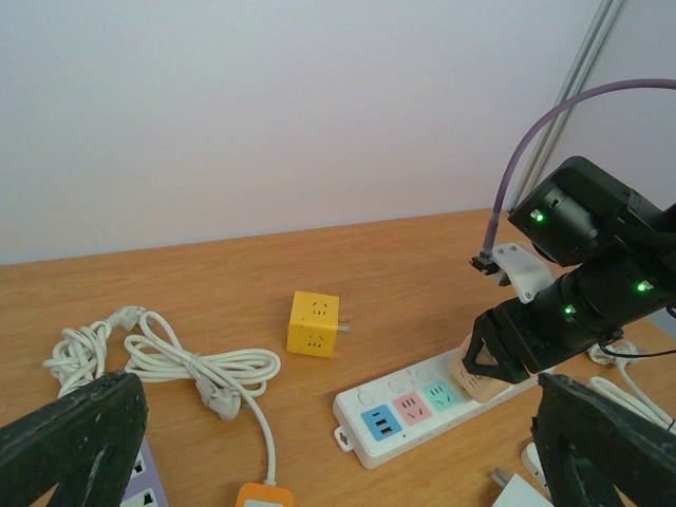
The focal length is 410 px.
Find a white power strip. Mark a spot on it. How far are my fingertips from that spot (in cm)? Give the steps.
Where the fingertips would meet: pixel (337, 397), depth ≈ 9.5 cm
White power strip: pixel (391, 414), depth ≈ 44.4 cm
Forward = object depth − fingertip depth = 44.4 − 9.5 = 34.9 cm
Right of the fingertips ≈ 6.1 cm
Down from the fingertips ≈ 14.3 cm
Total distance = √(forward² + right² + down²) = √(34.9² + 6.1² + 14.3²) = 38.2 cm
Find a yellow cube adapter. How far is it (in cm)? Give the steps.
Location: (313, 322)
Edge pixels: (314, 355), (323, 295)
Apparent size = √((323 − 314)² + (355 − 295)²) = 61 px
True size ≈ 7.7 cm
Distance = focal length × true size / apparent size = 410 × 7.7 / 61 = 51.8 cm
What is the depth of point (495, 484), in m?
0.429
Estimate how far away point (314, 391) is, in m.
0.489
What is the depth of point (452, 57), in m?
0.671
